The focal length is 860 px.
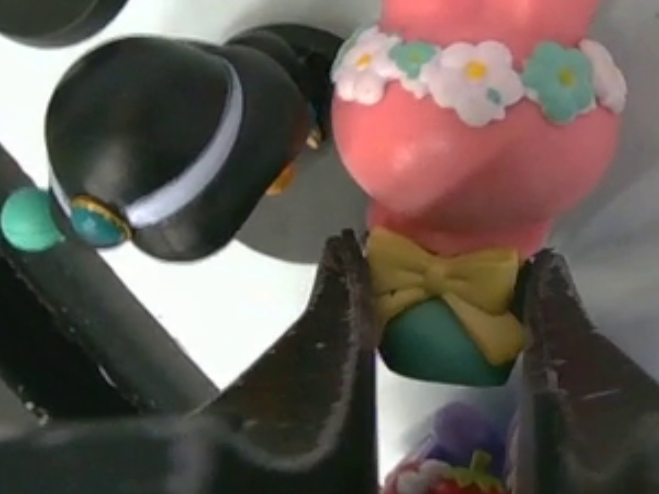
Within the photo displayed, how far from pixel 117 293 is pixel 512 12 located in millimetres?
122

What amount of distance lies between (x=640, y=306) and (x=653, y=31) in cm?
5.0

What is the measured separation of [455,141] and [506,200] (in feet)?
0.039

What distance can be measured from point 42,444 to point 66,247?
0.178m

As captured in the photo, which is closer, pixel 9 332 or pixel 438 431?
pixel 438 431

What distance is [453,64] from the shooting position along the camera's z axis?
11.4cm

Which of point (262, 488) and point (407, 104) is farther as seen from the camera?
point (407, 104)

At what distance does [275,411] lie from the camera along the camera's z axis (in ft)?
0.270

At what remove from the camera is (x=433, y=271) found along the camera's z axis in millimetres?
128

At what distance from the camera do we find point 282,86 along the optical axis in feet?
0.401

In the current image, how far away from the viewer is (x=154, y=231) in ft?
0.381

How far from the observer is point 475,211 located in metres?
0.121

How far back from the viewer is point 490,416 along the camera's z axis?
0.160 meters

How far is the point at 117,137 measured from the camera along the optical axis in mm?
114

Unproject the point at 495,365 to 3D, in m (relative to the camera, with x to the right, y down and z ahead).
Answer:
(0.025, 0.018, 0.129)

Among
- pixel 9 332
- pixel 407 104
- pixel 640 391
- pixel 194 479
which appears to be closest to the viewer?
pixel 194 479

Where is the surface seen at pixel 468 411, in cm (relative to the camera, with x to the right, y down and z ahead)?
(2.6, 3.0, 16.1)

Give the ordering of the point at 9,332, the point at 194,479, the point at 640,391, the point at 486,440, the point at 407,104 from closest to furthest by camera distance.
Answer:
the point at 194,479
the point at 640,391
the point at 407,104
the point at 486,440
the point at 9,332

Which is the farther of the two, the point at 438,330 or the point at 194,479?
the point at 438,330

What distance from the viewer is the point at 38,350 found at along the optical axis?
0.217 metres

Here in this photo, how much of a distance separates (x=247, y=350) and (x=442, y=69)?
3.66 inches

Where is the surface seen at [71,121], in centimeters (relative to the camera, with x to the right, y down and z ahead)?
(-3.3, -1.6, 11.6)

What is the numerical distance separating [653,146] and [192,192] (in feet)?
0.258
